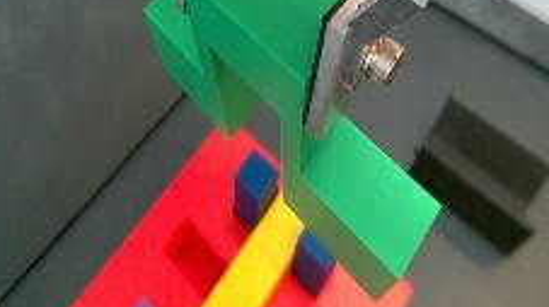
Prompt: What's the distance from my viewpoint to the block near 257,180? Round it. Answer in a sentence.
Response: From where the picture was taken, the block near 257,180 is about 33 cm away.

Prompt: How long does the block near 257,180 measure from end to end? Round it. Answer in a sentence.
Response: The longest side of the block near 257,180 is approximately 5 cm.

